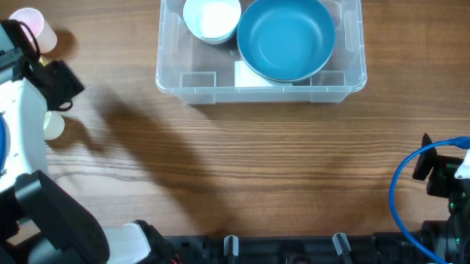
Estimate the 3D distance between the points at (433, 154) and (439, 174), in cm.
3.2
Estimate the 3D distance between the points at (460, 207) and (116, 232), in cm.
48.3
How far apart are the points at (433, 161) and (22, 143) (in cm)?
55.6
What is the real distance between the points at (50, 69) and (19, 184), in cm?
37.4
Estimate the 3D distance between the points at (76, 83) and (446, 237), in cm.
66.8
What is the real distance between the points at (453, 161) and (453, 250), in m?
0.14
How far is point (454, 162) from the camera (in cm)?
66.8
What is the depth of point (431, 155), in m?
0.68
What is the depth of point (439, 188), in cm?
68.7
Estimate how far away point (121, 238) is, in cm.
61.4
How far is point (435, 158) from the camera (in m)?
0.68
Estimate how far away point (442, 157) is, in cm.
67.6
